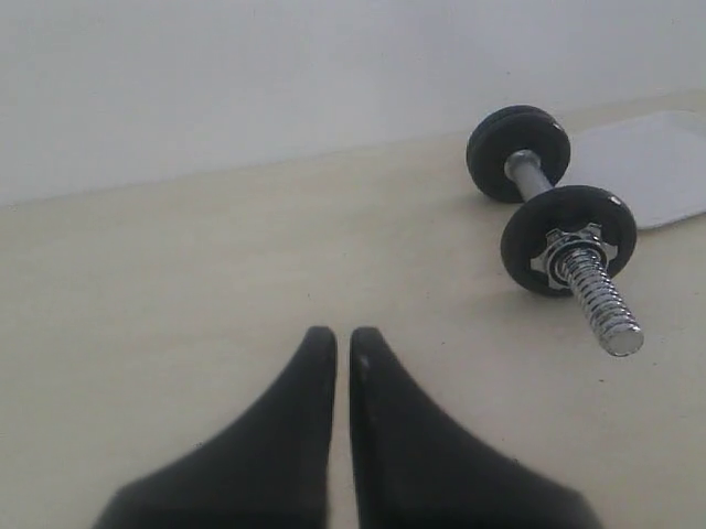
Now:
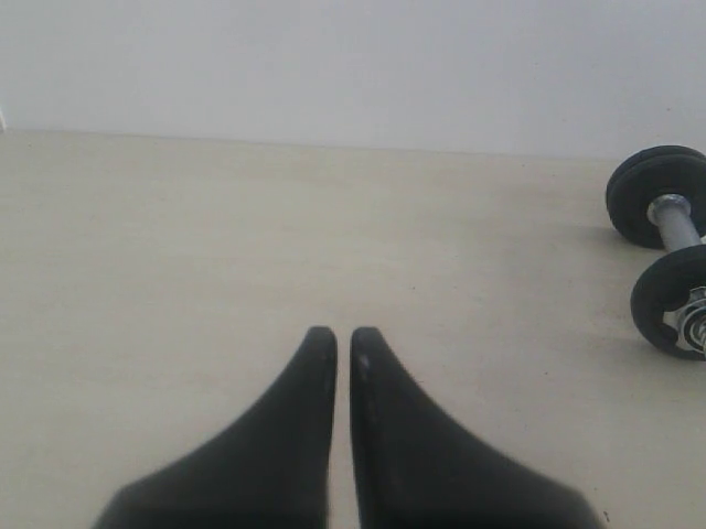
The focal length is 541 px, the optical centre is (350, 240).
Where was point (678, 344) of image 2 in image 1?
[550, 284]
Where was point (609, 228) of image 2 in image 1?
[474, 193]
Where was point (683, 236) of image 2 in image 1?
[536, 186]
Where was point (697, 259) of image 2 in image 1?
[547, 204]
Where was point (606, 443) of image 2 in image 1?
[504, 393]
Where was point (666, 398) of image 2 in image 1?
[550, 337]
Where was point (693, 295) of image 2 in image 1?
[550, 238]
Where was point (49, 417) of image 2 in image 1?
out of view
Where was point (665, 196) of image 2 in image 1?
[516, 153]
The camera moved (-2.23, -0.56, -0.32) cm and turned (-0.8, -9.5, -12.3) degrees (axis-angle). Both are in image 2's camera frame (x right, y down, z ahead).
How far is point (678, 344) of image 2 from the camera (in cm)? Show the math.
In image 1: (550, 284)
Lens distortion: small
Without the rotation = (550, 284) rotated by (0.8, 9.5, 12.3) degrees = (644, 334)
Shift in x = 644 - 678 = -34 px
Pixels from centre = 644 - 350 = 294 px
Depth = (focal length * move right - pixels from centre * move ahead) / shift = (541 * (-2.23) - 294 * (-0.32)) / (-34) = (-1206.43 - (-94.08)) / (-34) = -1112.35 / (-34) = 32.7 cm
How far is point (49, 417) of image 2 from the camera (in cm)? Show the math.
In image 1: out of view, so can't triangulate
Estimated depth ~ 31.2 cm
